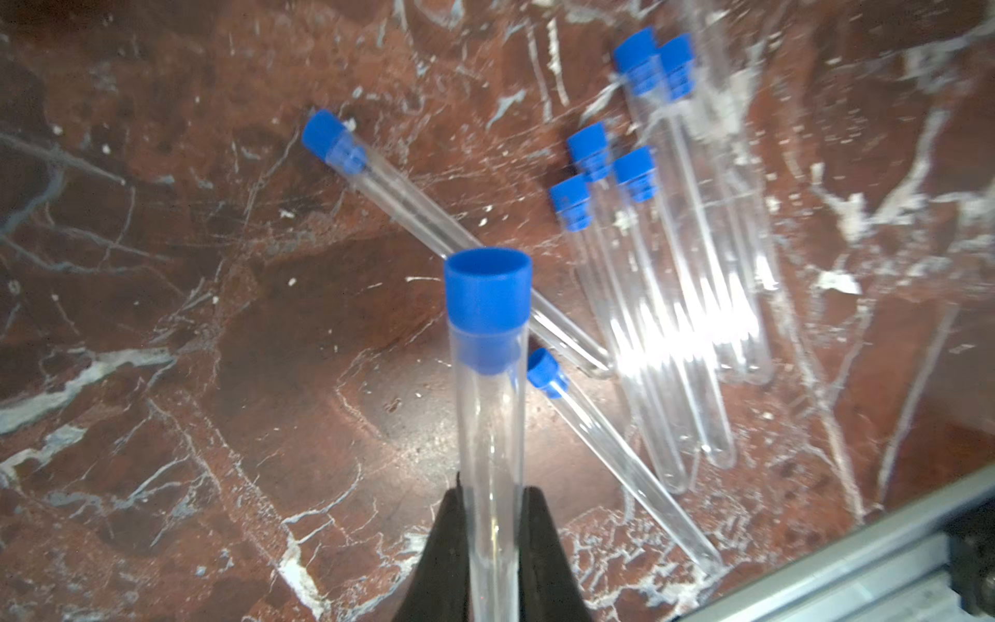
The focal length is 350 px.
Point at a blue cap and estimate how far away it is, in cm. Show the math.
Pixel: (326, 137)
Edges: (323, 161), (347, 130)
Size in the image = sqrt((347 - 323)**2 + (161 - 130)**2) = 39 px
True size ~ 1.4 cm
Distance = focal length * true size / size in the image = 350 * 1.4 / 39 = 12.6 cm
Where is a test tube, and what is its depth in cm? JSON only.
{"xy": [374, 178], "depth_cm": 14.1}
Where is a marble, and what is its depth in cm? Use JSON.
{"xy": [229, 424], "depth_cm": 15.0}
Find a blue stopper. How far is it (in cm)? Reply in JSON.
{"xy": [547, 379], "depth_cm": 15.7}
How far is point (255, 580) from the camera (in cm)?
16.3
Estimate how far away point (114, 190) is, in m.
0.132
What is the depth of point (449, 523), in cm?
7.9
